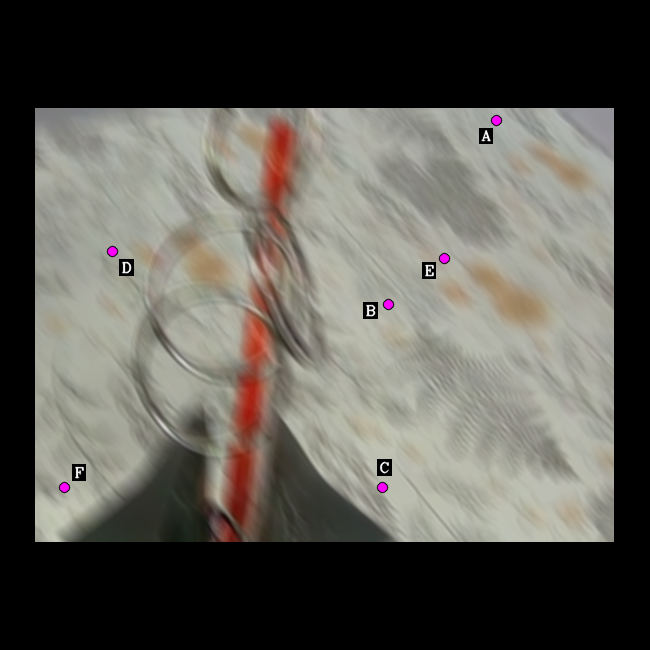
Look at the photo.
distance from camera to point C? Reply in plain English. Approximately 51.2 cm.
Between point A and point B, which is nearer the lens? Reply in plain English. Looks like point B.
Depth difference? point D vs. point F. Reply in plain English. Roughly 15.4 cm farther from the camera.
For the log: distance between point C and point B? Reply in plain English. 17.4 cm
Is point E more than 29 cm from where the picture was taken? Yes.
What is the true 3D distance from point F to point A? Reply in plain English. My estimate is 61.9 cm.
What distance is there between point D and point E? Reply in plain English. Just about 29.1 cm.
